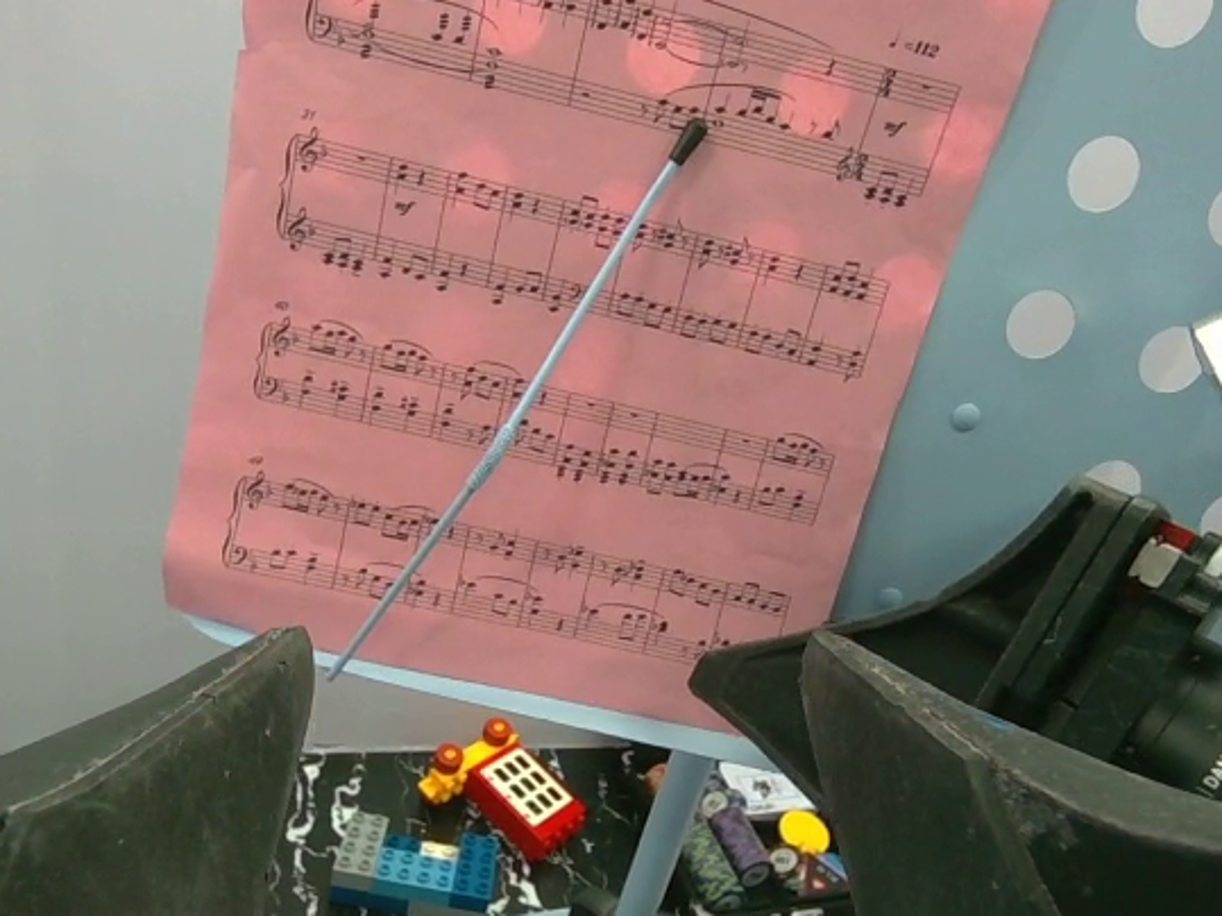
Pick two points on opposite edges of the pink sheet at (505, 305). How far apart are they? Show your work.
Real size ≈ 20.8 cm
Edges: (219, 264), (910, 364)
Size in the image = √((910 - 219)² + (364 - 264)²) = 698 px
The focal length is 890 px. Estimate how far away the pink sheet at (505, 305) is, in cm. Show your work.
Depth = focal length × real size / size in the image = 890 × 20.8 / 698 = 26.5 cm
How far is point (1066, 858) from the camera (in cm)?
7.4
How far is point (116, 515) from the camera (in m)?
0.699
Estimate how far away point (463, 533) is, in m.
0.277
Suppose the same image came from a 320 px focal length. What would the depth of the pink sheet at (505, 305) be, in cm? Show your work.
Depth = focal length × real size / size in the image = 320 × 20.8 / 698 = 9.5 cm
